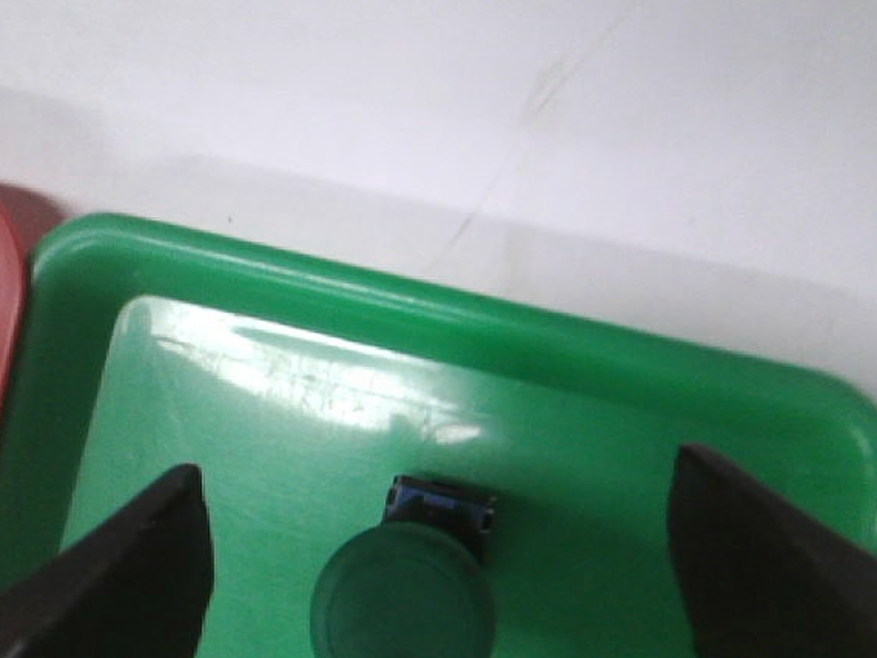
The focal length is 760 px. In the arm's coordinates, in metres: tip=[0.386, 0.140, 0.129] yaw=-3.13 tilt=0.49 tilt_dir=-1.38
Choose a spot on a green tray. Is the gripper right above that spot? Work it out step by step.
Green tray: at (310, 378)
Going straight down, the gripper lands at: (484, 458)
Error right in the picture ≈ -0.053 m
Error up in the picture ≈ 0.026 m
Picture right, in the arm's axes = (cos(yaw), sin(yaw)) = (cos(-3.13), sin(-3.13)) = (-1.000, -0.012)
Picture up, in the arm's axes = (-sin(yaw), cos(yaw)) = (0.012, -1.000)
Move = error right * picture right + error up * picture up = -0.053 * (-1.000, -0.012) + 0.026 * (0.012, -1.000) = (0.053, -0.025) m
Target = tip + move = (0.386, 0.140) + (0.053, -0.025) = (0.439, 0.115) m
Length of the move = sqrt(0.053^2 + (-0.025)^2) = 0.059 m
Lined up (within 0.02 m)? 0.059 >= 0.02, so no
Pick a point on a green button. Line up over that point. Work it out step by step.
Green button: at (403, 612)
Going straight down, the gripper lands at: (484, 458)
Error right in the picture ≈ -0.013 m
Error up in the picture ≈ -0.024 m
Picture right, in the arm's axes = (cos(yaw), sin(yaw)) = (cos(-3.13), sin(-3.13)) = (-1.000, -0.012)
Picture up, in the arm's axes = (-sin(yaw), cos(yaw)) = (0.012, -1.000)
Move = error right * picture right + error up * picture up = -0.013 * (-1.000, -0.012) + (-0.024) * (0.012, -1.000) = (0.013, 0.024) m
Target = tip + move = (0.386, 0.140) + (0.013, 0.024) = (0.399, 0.164) m
Length of the move = sqrt(0.013^2 + 0.024^2) = 0.027 m
Lined up already (within 0.02 m)? 0.027 >= 0.02, so no
